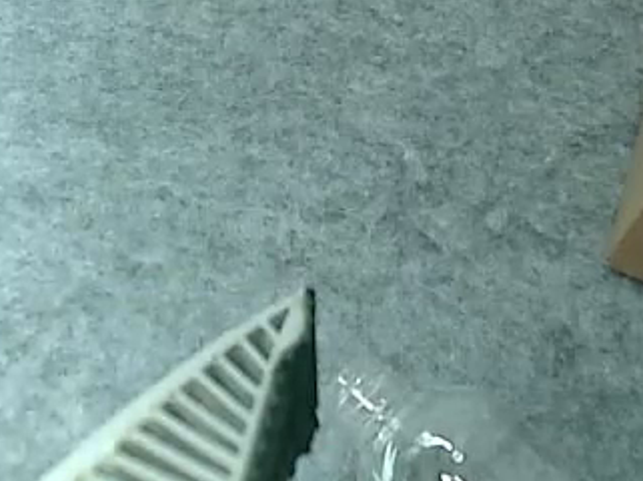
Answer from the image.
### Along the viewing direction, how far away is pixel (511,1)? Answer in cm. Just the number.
35.5

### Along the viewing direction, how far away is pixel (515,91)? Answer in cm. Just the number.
32.1

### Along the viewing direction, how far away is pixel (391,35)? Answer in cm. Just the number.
34.0

